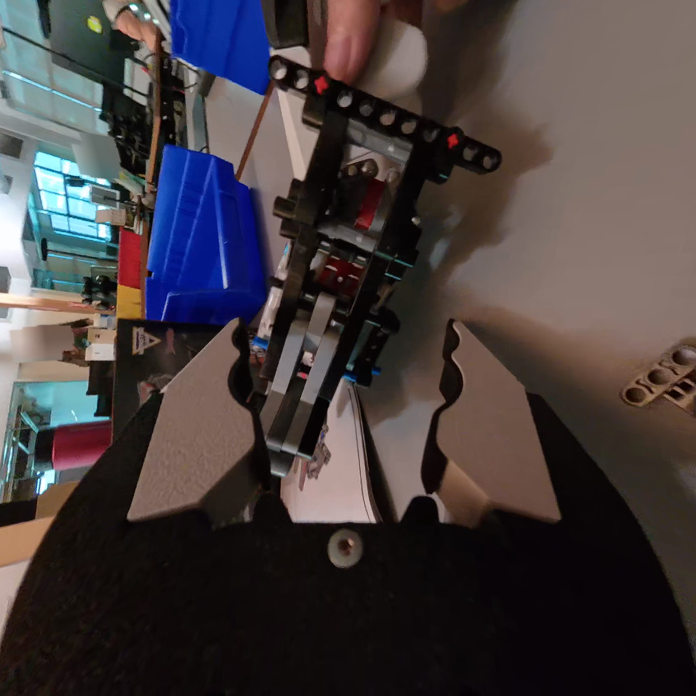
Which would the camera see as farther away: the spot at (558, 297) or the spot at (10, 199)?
spot at (10, 199)

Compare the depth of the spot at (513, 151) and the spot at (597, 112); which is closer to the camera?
spot at (597, 112)

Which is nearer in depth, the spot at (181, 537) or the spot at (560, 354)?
spot at (181, 537)

